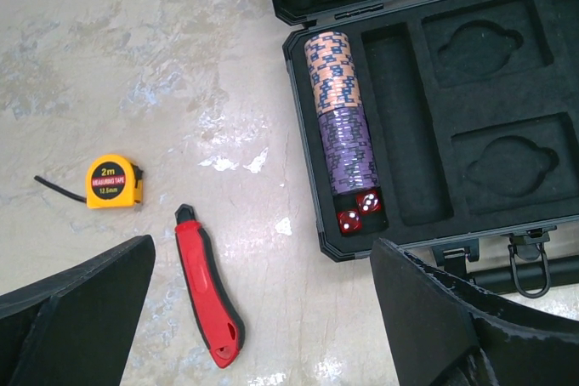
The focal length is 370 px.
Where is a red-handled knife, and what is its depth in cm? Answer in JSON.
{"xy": [221, 326], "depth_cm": 34.6}
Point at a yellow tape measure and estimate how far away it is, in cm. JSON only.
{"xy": [114, 178], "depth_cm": 38.1}
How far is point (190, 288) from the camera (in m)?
0.36
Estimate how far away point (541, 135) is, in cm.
30.0
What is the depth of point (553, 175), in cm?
29.6
